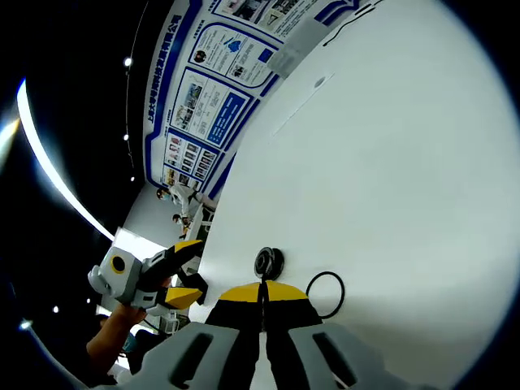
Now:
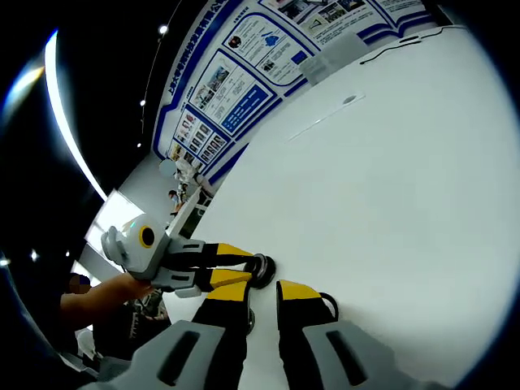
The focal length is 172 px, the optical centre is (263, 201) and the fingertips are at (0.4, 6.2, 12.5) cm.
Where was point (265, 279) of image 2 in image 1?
[274, 272]
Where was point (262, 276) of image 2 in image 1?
[270, 270]
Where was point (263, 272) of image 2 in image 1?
[271, 264]
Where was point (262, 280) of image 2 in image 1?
[272, 274]
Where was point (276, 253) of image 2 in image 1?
[284, 245]
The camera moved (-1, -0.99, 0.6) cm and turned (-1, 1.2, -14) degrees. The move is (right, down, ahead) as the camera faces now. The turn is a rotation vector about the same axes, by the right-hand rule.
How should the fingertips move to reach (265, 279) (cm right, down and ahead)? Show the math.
Match in image 1: (274, 272)
Lens distortion: too large to triangulate
Estimated depth ≈ 18.4 cm
Right of the camera ≈ 0.2 cm
Down from the camera ≈ 9.0 cm
Offset = (right, down, depth) − fingertips = (0.2, 9.0, 18.4) − (0.4, 6.2, 12.5) = (-0.2, 2.8, 5.9) cm
Would closing now pinch that exact spot? no
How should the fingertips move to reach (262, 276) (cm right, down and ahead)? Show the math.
Match in image 1: (270, 270)
Lens distortion: too large to triangulate
Estimated depth ≈ 18.2 cm
Right of the camera ≈ -0.2 cm
Down from the camera ≈ 8.5 cm
Offset = (right, down, depth) − fingertips = (-0.2, 8.5, 18.2) − (0.4, 6.2, 12.5) = (-0.6, 2.3, 5.7) cm
Would closing now pinch that exact spot? no
